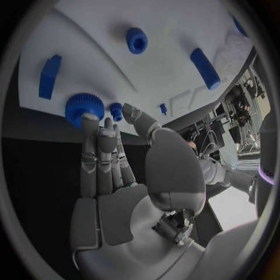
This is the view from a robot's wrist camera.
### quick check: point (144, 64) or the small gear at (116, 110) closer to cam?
Point (144, 64).

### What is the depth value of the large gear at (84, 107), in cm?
About 8.3 centimetres.

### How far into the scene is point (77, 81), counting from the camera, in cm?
About 6.2 centimetres.

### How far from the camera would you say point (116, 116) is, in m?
About 0.117 metres.

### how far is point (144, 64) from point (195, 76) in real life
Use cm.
About 10.5 centimetres.

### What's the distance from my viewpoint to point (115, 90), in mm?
About 100 millimetres.

